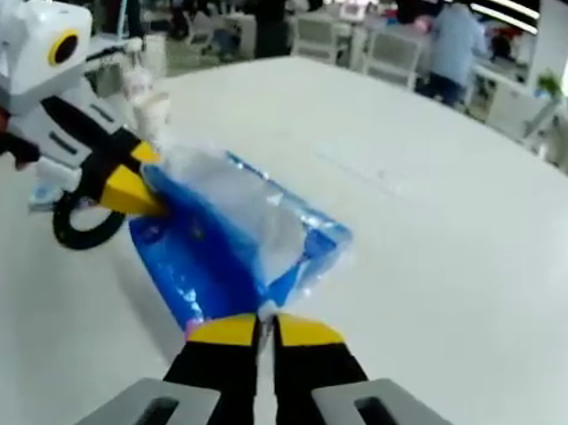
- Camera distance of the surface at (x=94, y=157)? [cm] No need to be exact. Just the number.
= 15
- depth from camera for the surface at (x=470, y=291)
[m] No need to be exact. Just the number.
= 0.26
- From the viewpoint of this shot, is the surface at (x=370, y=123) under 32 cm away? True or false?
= False
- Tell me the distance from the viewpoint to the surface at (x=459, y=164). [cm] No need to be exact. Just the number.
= 47
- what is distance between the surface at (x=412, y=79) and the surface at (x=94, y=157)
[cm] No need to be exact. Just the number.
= 261
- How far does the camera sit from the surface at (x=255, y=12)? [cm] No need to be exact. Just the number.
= 301
